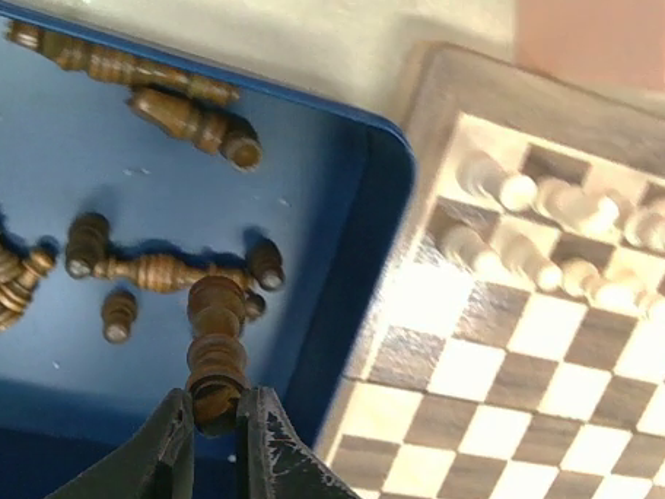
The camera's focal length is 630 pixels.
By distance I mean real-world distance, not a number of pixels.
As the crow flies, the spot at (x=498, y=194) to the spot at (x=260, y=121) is 0.097 m.
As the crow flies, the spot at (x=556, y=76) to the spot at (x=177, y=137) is 0.148 m.
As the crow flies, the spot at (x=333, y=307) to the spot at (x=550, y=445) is 0.144 m.
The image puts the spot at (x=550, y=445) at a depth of 0.324 m.
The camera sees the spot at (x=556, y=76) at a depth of 0.257 m.
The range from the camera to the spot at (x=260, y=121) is 0.257 m.
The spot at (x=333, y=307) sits 0.268 m from the camera.
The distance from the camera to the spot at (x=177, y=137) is 0.236 m.
